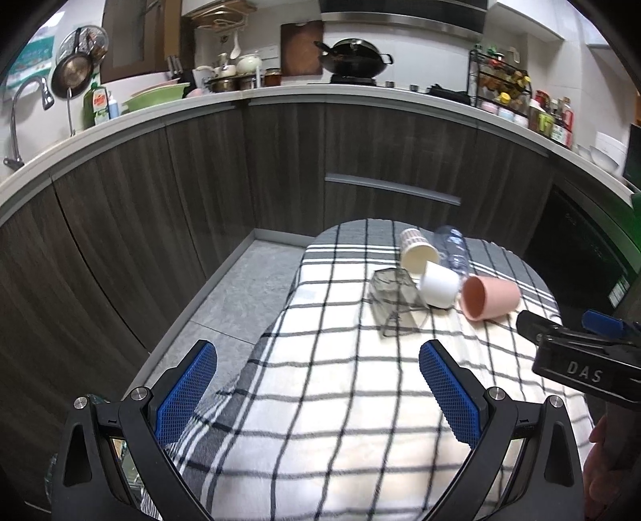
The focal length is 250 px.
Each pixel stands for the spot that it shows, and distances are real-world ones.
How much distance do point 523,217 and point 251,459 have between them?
1.230m

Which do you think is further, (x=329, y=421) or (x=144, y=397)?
(x=329, y=421)

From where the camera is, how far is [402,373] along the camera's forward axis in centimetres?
29.4

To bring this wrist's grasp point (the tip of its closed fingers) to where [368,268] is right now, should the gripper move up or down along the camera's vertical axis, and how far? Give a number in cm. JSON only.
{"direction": "up", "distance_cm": 4.0}

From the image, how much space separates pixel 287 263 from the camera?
48.67 inches

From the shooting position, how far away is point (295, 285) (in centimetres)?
43.2

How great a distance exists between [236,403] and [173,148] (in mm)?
765

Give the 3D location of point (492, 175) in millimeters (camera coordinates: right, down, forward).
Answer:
(706, -389, 758)

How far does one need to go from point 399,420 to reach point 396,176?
90.7 centimetres

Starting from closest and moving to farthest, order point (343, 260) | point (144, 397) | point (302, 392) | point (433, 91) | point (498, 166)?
point (144, 397)
point (302, 392)
point (343, 260)
point (498, 166)
point (433, 91)

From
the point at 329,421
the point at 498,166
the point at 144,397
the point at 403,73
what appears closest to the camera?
the point at 144,397

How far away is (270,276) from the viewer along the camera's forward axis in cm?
116.2

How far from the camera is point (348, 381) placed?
11.33 inches

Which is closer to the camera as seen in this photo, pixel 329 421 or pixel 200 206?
pixel 329 421

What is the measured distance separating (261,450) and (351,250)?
39.6 centimetres

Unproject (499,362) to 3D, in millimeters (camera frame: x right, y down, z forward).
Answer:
(285, 143, 291)

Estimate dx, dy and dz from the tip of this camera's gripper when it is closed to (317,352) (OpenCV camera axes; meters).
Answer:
(0.000, 0.075, 0.191)

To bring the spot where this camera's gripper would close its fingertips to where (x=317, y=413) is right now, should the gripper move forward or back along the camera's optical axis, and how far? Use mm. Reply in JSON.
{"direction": "forward", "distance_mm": 125}

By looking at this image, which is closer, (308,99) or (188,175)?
(188,175)

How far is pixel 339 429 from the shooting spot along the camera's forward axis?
0.787 ft

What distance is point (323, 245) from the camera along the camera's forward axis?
512 mm

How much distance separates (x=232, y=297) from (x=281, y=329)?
77.7cm

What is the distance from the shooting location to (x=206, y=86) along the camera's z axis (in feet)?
3.675

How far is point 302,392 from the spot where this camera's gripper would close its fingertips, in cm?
18.4

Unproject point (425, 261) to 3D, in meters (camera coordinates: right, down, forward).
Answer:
(0.195, -0.017, 0.417)

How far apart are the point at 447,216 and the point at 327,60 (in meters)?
0.895

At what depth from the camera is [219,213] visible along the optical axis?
0.972 metres
